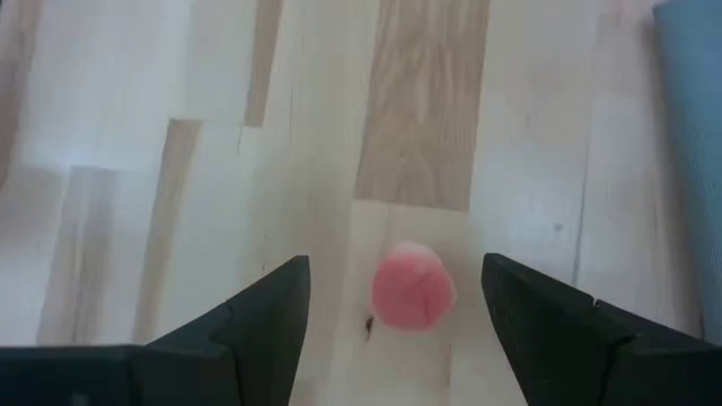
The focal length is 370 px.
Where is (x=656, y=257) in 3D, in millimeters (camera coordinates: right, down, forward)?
(110, 20, 136)

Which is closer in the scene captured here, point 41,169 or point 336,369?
point 336,369

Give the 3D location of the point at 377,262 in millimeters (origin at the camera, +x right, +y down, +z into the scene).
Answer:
(6, 23, 147)

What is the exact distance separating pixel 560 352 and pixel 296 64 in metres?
0.143

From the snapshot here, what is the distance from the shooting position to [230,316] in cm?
6.8

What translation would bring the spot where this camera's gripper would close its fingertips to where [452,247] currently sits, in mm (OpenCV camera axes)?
(25, -2, 36)

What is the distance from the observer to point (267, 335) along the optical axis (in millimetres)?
71

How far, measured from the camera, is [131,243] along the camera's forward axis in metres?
0.159

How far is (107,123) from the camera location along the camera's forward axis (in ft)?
0.543

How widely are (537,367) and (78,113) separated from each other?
0.207 metres

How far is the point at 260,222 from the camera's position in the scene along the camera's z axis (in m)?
0.154

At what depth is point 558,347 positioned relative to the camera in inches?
2.82

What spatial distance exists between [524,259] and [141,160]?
0.168 metres

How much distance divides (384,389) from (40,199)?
174mm

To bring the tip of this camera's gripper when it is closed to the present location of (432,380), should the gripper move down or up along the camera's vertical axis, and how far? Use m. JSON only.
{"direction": "down", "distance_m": 0.049}

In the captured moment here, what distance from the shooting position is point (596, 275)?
0.138 metres

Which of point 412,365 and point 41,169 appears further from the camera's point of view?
point 41,169

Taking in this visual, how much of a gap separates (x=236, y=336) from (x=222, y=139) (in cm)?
11.8

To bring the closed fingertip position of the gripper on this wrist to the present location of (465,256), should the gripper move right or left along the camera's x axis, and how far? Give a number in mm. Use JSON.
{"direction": "right", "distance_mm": 30}

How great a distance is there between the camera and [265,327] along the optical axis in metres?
0.070

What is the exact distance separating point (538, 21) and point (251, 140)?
0.131 meters

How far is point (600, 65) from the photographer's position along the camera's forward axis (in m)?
0.145

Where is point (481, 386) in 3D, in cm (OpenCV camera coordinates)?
(4.5, 6.9, 13.9)

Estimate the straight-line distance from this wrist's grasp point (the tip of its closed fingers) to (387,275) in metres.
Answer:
0.017
